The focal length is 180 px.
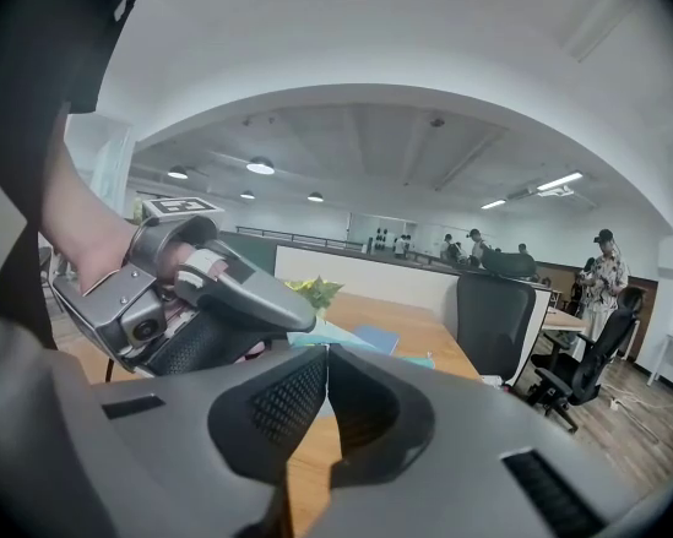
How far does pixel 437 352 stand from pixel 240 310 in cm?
63.4

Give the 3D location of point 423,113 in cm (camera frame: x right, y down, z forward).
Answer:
(140.7, -241.7, 219.7)

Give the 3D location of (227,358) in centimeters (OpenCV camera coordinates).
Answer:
(-7.9, 6.7, 11.8)

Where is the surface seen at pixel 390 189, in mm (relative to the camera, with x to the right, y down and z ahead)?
(1611, -2331, 5062)

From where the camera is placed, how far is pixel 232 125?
2643 mm

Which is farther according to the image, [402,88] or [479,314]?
[402,88]

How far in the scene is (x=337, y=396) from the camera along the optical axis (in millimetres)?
100

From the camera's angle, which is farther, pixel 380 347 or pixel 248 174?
pixel 248 174

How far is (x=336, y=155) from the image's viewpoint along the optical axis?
386.5 cm

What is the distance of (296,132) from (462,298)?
12.928 ft

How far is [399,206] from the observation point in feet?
16.97

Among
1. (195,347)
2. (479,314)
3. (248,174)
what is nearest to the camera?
(195,347)

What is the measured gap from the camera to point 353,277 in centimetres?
102.0

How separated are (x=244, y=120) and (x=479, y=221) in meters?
6.58

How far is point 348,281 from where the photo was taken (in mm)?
1029

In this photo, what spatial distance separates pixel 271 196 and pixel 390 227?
3879 millimetres

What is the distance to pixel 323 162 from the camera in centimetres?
426.8

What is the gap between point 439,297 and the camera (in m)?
0.94

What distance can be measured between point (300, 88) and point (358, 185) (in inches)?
172.11

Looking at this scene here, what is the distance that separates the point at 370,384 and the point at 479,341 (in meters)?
1.06

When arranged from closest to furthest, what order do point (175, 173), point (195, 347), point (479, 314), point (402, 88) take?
point (195, 347) → point (479, 314) → point (402, 88) → point (175, 173)

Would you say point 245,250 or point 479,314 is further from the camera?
point 245,250

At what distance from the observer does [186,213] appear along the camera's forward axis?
0.12 m
